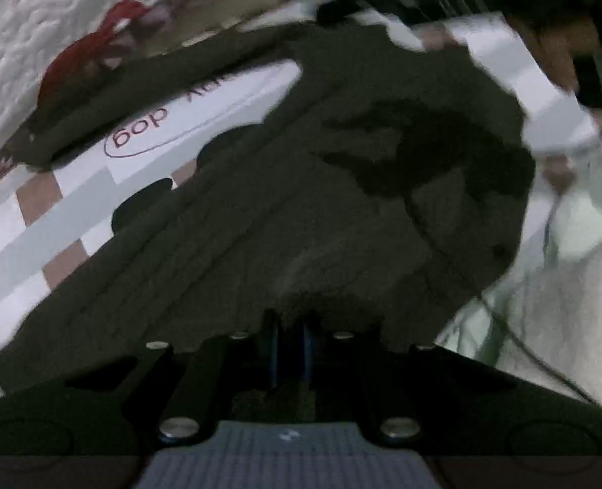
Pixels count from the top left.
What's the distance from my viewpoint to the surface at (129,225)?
about 42.0 centimetres
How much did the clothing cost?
Can't tell from the photo
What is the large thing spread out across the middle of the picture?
A piece of clothing with long sleeves
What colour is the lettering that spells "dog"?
The lettering is red.
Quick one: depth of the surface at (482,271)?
about 42.6 centimetres
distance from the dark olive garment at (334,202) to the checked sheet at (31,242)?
about 39.9 centimetres
